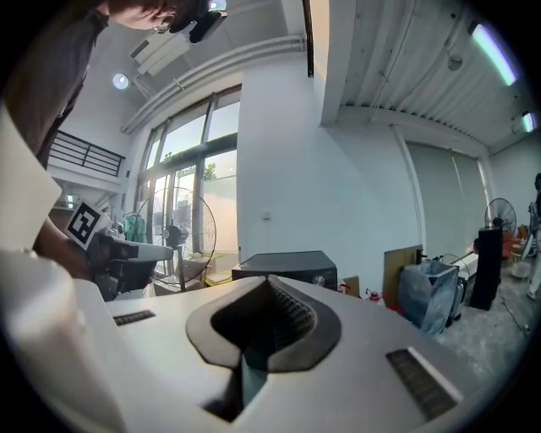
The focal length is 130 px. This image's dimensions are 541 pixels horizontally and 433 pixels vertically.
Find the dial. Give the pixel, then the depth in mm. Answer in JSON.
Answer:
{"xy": [319, 281], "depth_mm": 600}

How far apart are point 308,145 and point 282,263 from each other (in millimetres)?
1444

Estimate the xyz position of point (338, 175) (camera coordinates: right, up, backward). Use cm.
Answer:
(81.5, 48.4, -138.1)

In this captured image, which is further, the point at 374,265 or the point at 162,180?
the point at 162,180

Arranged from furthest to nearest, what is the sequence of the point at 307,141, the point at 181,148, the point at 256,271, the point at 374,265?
1. the point at 181,148
2. the point at 307,141
3. the point at 374,265
4. the point at 256,271

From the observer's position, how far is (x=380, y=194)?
1.26 metres

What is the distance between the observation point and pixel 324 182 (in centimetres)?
140.6

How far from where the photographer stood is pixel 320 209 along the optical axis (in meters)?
1.39

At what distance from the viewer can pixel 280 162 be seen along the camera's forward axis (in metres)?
1.53

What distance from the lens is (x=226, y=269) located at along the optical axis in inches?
69.06

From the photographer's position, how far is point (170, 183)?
90.53 inches

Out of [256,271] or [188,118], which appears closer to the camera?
[256,271]

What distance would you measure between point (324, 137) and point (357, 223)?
1.17 metres

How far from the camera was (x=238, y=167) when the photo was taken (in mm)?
1631

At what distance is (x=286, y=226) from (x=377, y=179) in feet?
4.21

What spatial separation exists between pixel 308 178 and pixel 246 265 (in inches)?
46.36

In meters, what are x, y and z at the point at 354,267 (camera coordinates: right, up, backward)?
(0.964, -0.590, -1.248)

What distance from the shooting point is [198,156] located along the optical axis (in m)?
2.18
